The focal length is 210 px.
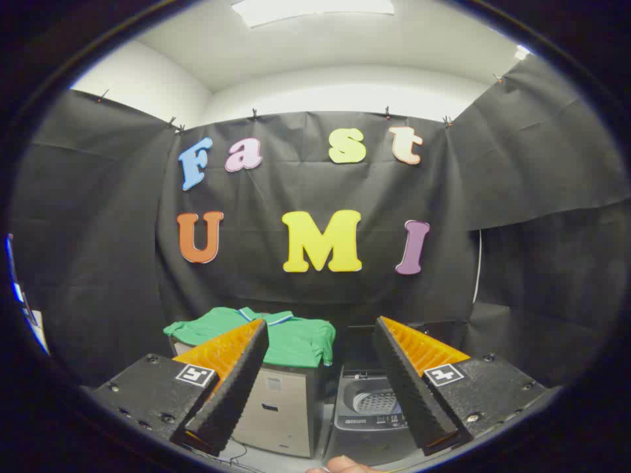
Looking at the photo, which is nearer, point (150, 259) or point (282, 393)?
point (282, 393)

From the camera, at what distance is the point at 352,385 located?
0.493 meters

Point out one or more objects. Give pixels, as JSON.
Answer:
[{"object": "grey cabinet", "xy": [282, 407]}]

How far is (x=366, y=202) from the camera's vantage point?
949mm

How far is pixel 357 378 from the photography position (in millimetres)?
526

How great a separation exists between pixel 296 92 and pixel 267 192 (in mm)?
916

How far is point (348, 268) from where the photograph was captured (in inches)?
37.47

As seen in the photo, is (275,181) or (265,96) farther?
(265,96)

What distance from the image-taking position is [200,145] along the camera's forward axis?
109.2 cm

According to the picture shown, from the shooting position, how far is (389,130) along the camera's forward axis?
3.091 ft

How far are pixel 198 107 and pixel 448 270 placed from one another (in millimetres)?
2264

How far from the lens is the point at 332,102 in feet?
3.510

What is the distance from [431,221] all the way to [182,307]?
4.916ft

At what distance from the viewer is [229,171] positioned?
1058mm

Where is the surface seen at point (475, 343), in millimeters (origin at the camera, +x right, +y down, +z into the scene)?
(737, 571, 636)

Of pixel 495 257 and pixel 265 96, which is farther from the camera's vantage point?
pixel 265 96

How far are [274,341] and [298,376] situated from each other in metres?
0.130

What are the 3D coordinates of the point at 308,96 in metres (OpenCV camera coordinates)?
(-0.060, -1.080, 1.113)
